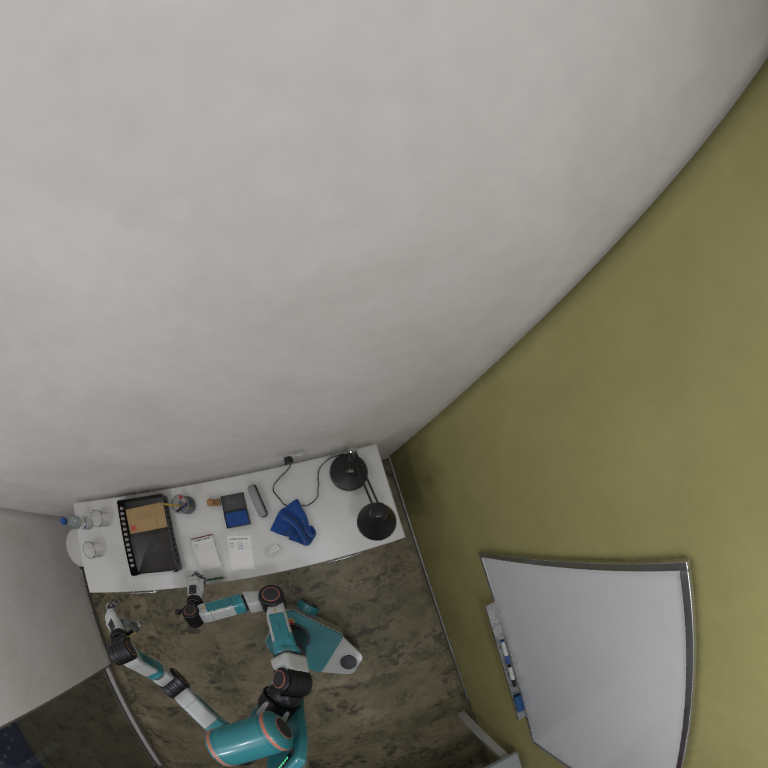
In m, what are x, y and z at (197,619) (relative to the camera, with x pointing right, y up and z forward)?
(-0.659, -0.832, 0.814)

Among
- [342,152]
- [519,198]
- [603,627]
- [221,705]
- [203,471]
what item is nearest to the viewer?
[342,152]

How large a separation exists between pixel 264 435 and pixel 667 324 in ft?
3.25

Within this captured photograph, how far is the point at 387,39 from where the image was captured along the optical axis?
135 mm

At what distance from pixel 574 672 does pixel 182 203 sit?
1.38 m

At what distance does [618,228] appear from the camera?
1.357 ft

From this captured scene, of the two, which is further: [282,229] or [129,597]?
[129,597]

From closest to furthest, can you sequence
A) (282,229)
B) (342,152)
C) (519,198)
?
(342,152), (282,229), (519,198)

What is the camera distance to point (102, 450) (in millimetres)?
618

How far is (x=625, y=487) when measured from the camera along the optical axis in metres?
0.53

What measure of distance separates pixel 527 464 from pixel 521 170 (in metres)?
0.77

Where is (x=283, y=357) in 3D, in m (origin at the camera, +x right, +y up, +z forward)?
(-0.166, 0.044, 0.522)

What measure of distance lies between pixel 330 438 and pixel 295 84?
1.10m

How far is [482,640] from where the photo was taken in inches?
49.23

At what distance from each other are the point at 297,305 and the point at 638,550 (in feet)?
2.63

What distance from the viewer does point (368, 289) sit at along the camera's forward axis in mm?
424

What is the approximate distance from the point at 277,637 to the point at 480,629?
1.02m

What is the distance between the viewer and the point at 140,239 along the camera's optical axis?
0.729ft

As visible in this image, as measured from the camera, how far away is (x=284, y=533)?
4.060ft

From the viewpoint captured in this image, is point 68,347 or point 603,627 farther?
point 603,627

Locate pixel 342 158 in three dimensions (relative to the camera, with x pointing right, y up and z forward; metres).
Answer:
(-0.035, 0.191, 0.230)

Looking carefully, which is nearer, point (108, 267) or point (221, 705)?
point (108, 267)

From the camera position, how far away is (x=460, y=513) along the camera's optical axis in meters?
1.30
